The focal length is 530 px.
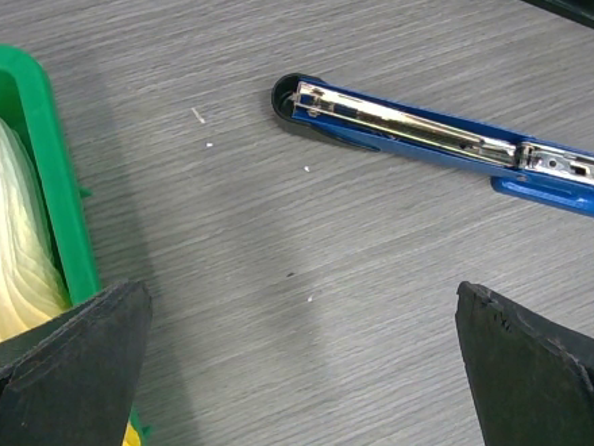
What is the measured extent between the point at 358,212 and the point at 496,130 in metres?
0.09

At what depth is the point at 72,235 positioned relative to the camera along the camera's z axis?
0.737 feet

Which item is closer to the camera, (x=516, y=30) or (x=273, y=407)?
(x=273, y=407)

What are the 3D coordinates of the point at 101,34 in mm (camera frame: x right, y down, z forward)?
(-107, -104, 295)

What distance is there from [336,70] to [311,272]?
11.7 cm

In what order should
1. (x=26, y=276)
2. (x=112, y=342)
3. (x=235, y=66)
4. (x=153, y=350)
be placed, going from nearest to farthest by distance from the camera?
1. (x=112, y=342)
2. (x=26, y=276)
3. (x=153, y=350)
4. (x=235, y=66)

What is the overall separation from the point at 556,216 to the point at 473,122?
0.08 m

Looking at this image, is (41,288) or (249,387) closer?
(41,288)

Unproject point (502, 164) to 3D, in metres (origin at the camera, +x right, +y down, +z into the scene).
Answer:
(0.114, -0.032, 0.289)

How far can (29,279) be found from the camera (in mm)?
219

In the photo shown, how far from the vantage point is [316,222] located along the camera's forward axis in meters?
0.30

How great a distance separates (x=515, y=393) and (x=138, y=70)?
0.26m

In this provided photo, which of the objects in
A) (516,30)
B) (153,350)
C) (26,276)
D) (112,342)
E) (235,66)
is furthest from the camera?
(516,30)

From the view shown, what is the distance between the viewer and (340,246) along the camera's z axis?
0.979ft

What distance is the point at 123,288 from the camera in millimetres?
135

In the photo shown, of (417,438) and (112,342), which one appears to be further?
(417,438)

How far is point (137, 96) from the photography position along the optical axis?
294 mm

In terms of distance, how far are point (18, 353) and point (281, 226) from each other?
0.682ft

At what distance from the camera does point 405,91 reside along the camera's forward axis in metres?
0.31

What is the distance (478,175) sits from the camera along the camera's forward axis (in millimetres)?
312

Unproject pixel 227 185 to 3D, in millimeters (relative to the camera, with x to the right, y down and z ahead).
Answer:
(-38, -20, 295)

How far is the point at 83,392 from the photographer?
4.16 inches

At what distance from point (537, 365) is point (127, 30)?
0.912ft
